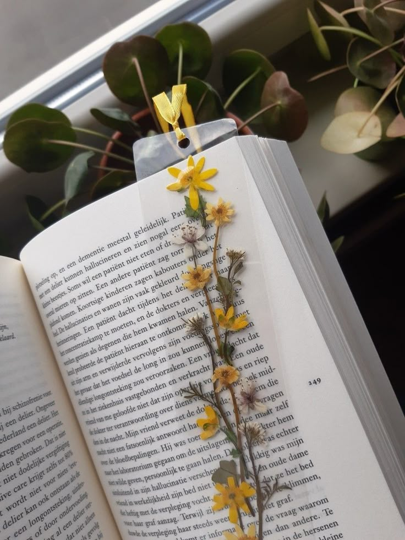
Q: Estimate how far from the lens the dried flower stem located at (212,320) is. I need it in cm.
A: About 37.7 centimetres
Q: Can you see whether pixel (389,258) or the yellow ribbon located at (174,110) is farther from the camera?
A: Pixel (389,258)
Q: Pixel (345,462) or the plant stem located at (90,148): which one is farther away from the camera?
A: The plant stem located at (90,148)
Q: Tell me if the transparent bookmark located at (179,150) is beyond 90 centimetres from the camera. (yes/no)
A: No
